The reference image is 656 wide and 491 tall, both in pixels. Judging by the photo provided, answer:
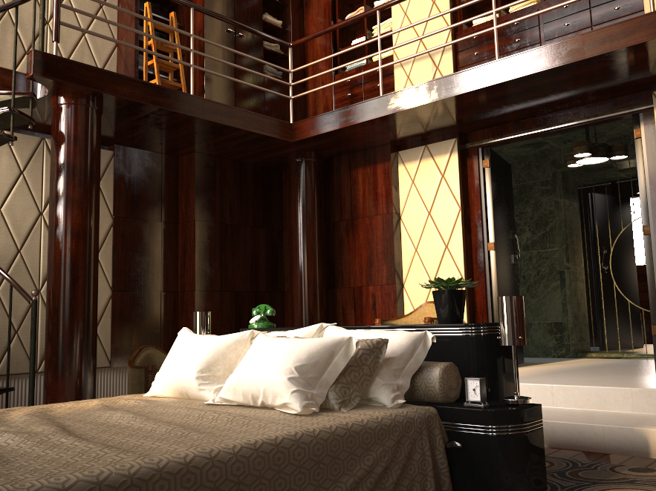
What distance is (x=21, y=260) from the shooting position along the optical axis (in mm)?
4834

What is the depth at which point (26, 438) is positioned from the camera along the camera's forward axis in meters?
1.81

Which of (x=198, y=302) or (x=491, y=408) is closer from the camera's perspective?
(x=491, y=408)

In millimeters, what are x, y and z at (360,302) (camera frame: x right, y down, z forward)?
(287, 504, 5783)

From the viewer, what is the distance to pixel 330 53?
21.1ft

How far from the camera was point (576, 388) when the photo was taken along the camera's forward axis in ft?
12.6

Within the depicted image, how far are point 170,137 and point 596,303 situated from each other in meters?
4.28

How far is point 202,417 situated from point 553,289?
16.2 feet

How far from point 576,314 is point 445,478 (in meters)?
4.58

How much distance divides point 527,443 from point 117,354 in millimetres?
3853

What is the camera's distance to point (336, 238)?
6026mm

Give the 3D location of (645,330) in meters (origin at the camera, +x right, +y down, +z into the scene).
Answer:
(2.94, 0.79, 6.07)

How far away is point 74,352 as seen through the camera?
4.10 m

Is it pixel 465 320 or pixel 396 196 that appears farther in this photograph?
pixel 396 196

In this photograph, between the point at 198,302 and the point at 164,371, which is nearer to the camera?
the point at 164,371

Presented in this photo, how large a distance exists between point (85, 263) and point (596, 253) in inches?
186

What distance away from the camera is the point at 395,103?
4.85 meters

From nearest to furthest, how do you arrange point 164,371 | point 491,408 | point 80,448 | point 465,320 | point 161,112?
point 80,448, point 491,408, point 164,371, point 161,112, point 465,320

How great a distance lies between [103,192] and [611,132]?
4.43 metres

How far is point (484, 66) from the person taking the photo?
437 centimetres

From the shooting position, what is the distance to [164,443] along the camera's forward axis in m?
1.73

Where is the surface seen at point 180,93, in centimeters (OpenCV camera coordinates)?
(-106, -110, 475)

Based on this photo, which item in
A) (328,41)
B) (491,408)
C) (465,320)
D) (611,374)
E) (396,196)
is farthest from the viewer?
(328,41)
